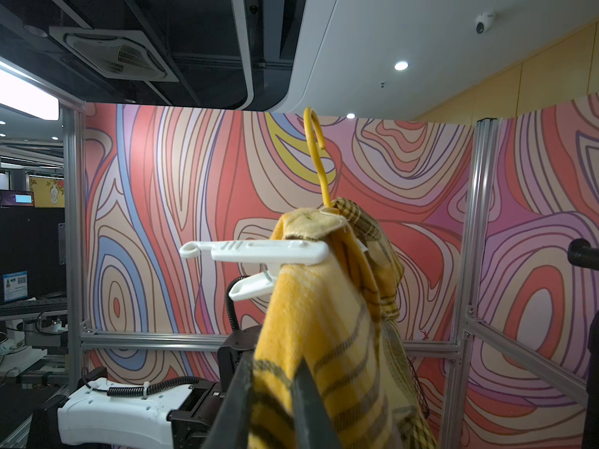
1. Depth-wise, which is further back, the point at (x=526, y=313) or the point at (x=437, y=263)?
The point at (x=437, y=263).
2. If I'm looking through this camera, how far away is the point at (x=249, y=134)?
Approximately 627 mm.
3. How much distance separates the camera from the point at (x=561, y=112)?
Approximately 564 mm.
4. What distance separates the point at (x=223, y=338) from the point at (x=526, y=313)?
Approximately 708 mm.
5. the camera and the point at (x=223, y=338) less than 500 mm apart? (yes/no)
No.
